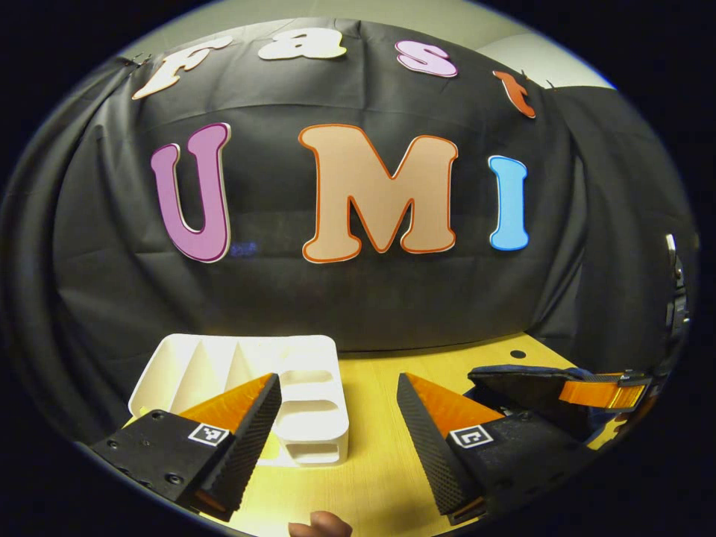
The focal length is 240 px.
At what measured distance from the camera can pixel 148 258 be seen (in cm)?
38.0

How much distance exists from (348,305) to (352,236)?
0.514ft

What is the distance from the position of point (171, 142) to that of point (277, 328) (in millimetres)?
528

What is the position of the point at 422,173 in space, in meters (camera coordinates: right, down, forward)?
(0.129, -0.212, 0.424)

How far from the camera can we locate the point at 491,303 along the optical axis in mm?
561

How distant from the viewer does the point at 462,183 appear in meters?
0.451

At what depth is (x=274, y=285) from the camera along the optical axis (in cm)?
44.1

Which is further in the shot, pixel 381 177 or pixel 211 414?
pixel 381 177

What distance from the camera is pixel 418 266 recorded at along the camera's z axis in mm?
483

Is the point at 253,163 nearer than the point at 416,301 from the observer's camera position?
Yes

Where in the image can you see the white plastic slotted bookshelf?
(305, 394)

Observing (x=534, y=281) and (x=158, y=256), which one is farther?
(x=534, y=281)

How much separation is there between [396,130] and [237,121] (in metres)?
0.320

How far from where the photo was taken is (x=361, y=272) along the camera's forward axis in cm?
46.1

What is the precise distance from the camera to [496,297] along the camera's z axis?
21.97 inches

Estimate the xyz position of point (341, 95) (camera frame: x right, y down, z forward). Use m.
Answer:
(-0.026, -0.404, 0.369)

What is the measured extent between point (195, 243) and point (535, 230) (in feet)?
2.726

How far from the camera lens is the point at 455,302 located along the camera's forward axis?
53.3 cm
